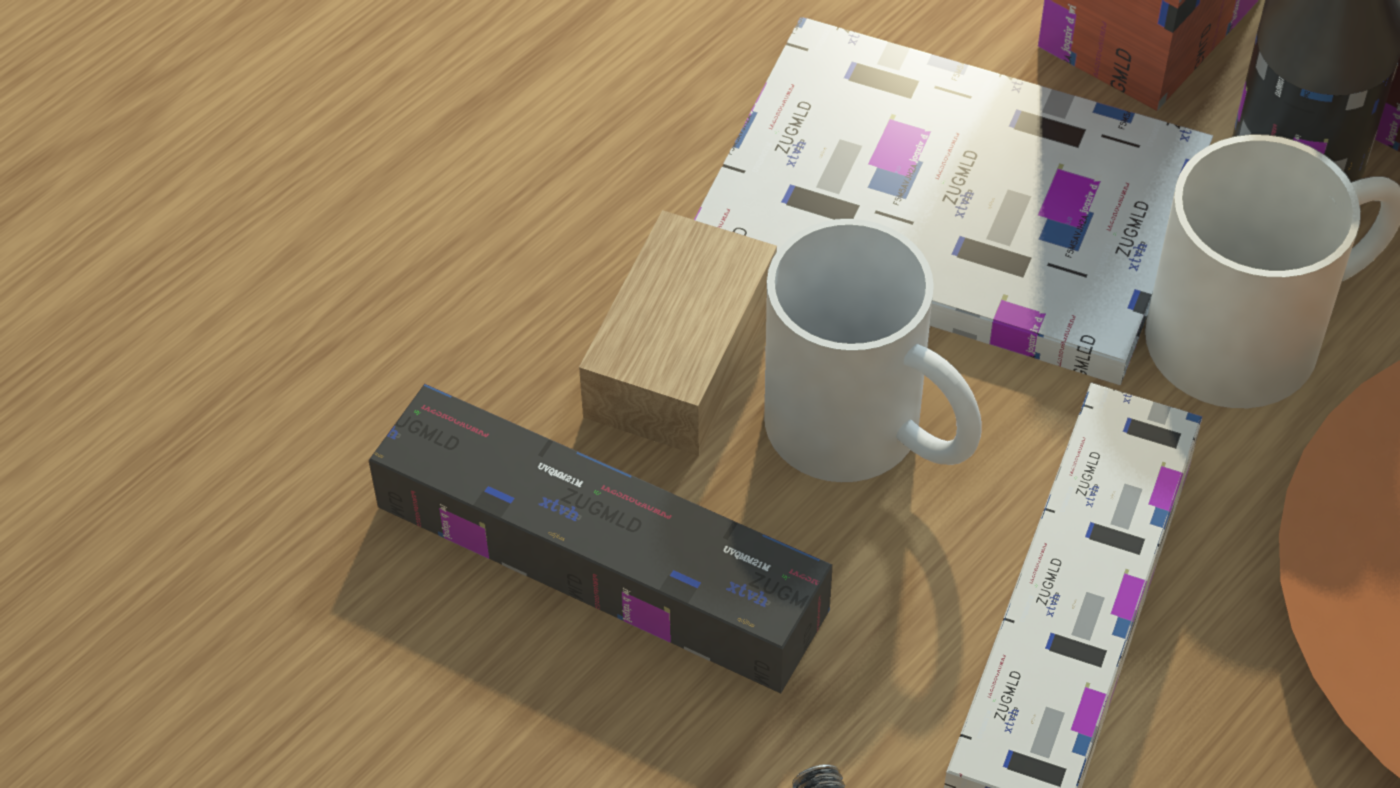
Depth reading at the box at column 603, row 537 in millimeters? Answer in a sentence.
The camera is separated from the box at column 603, row 537 by 1043 mm.
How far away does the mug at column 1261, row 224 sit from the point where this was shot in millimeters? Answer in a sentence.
The mug at column 1261, row 224 lies at roughly 1132 mm from the camera.
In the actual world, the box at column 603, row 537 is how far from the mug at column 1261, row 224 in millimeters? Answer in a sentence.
Taking depth into account, the box at column 603, row 537 and the mug at column 1261, row 224 are 324 mm apart.
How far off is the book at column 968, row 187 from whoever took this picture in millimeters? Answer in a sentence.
Relative to the camera, the book at column 968, row 187 sits at a depth of 1173 mm.
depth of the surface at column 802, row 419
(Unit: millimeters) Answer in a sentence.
Seen from the camera, the surface at column 802, row 419 lies at a depth of 1074 mm.
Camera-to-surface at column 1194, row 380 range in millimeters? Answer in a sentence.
Looking through the camera, the surface at column 1194, row 380 is about 1117 mm away.
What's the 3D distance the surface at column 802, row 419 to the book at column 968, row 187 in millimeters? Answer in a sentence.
The vector from the surface at column 802, row 419 to the book at column 968, row 187 has a length of 164 mm.
